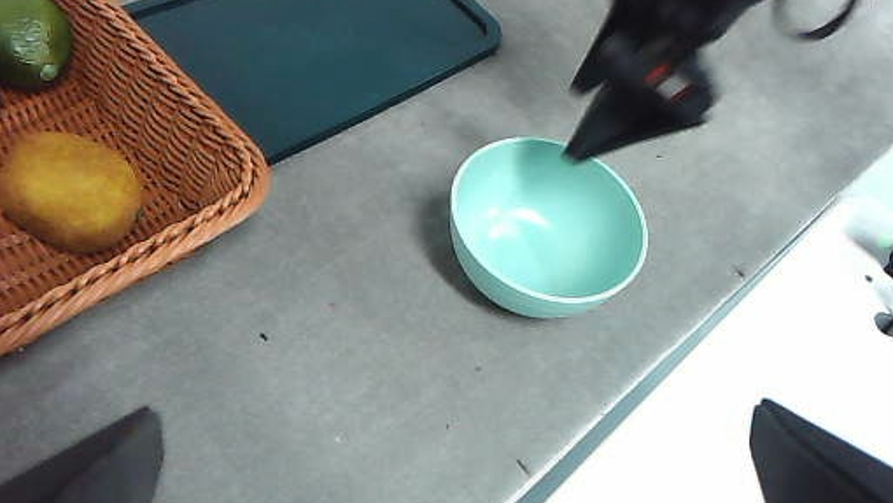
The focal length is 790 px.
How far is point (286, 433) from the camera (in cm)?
41.2
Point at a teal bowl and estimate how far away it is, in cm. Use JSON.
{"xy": [548, 223], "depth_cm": 53.1}
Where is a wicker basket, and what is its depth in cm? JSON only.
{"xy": [184, 111], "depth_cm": 44.4}
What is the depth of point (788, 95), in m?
0.674
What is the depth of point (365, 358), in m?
0.446
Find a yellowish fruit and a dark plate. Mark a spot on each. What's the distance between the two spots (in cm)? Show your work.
Yellowish fruit: at (67, 188), depth ≈ 40.2 cm
Dark plate: at (316, 34), depth ≈ 58.3 cm
Offset across the image ≈ 15.4 cm
Depth offset = 58.3 − 40.2 = 18.1 cm
Distance = √(offset across the image² + depth offset²) = √(15.4² + 18.1²) = 23.8 cm
